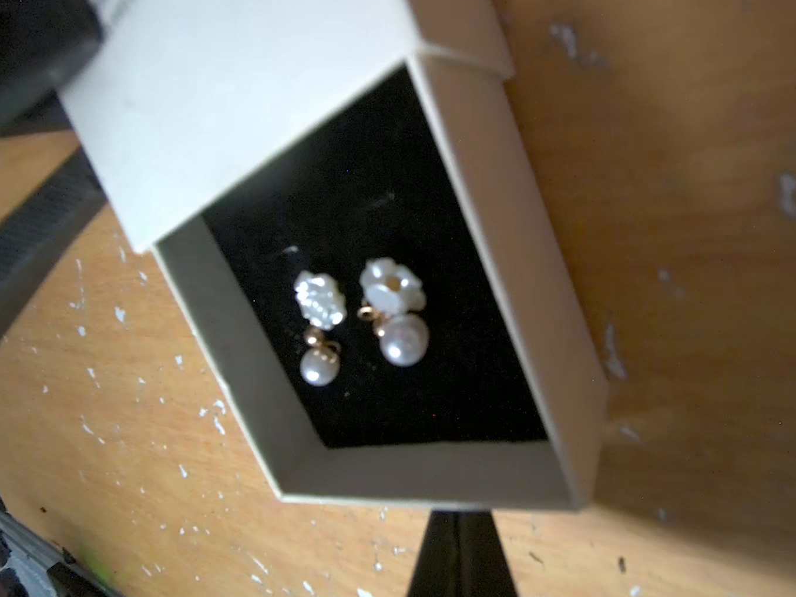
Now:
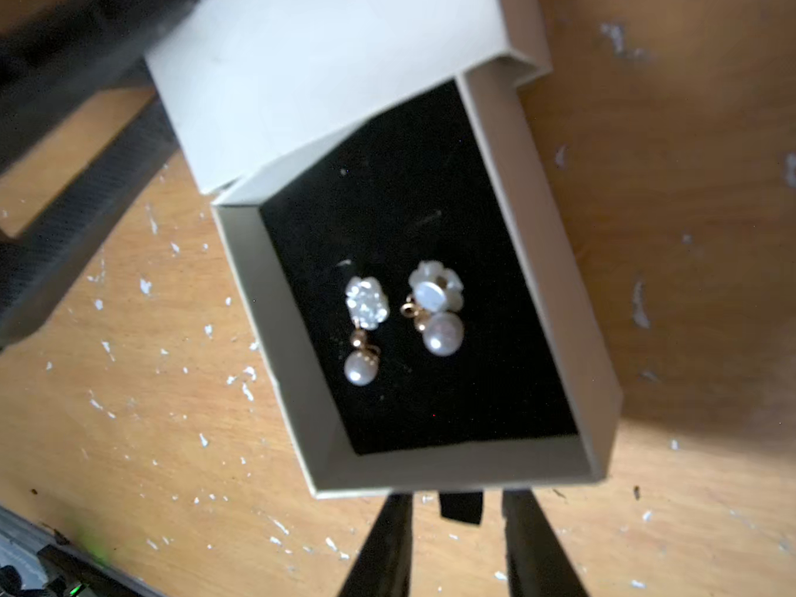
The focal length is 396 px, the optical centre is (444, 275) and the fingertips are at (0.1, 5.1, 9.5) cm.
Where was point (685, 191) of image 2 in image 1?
[658, 220]
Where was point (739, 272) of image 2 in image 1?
[729, 317]
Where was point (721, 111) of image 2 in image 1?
[699, 123]
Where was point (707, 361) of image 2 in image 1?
[694, 420]
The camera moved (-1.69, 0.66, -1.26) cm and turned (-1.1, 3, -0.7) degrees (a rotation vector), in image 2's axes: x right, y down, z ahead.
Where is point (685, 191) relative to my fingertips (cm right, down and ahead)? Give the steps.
Match in image 1: (658, 220)
Lens distortion: small
With the camera's turn undone = (658, 220) rotated by (1.1, -3, 0.7) degrees = (633, 216)
Disparity in x = 633 - 685 = -52 px
Pixels from centre = 633 - 444 = 189 px
Depth = (focal length × move right - pixels from centre × move ahead) / disparity = (396 × (-1.69) - 189 × (-1.26)) / (-52) = (-669.24 - (-238.14)) / (-52) = -431.1 / (-52) = 8.3 cm
Right of the camera ≈ 5.1 cm
Down from the camera ≈ -1.6 cm
Offset = (right, down, depth) - fingertips = (5.1, -1.6, 8.3) - (0.1, 5.1, 9.5) = (5.0, -6.7, -1.2) cm
If I closed now, would that point be between the fingertips? no
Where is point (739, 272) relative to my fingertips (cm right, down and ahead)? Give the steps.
Match in image 1: (729, 317)
Lens distortion: small
With the camera's turn undone = (729, 317) rotated by (1.1, -3, 0.7) degrees = (698, 311)
Disparity in x = 698 - 739 = -41 px
Pixels from centre = 698 - 444 = 254 px
Depth = (focal length × move right - pixels from centre × move ahead) / disparity = (396 × (-1.69) - 254 × (-1.26)) / (-41) = (-669.24 - (-320.04)) / (-41) = -349.2 / (-41) = 8.5 cm
Right of the camera = (x - centre x) × depth / focal length = (739 - 444) × 8.5 / 396 = 6.3 cm
Down from the camera = (y - centre y) × depth / focal length = (272 - 275) × 8.5 / 396 = -0.1 cm
Offset = (right, down, depth) - fingertips = (6.3, -0.1, 8.5) - (0.1, 5.1, 9.5) = (6.2, -5.2, -1.0) cm
If I closed now, would that point be between the fingertips? no
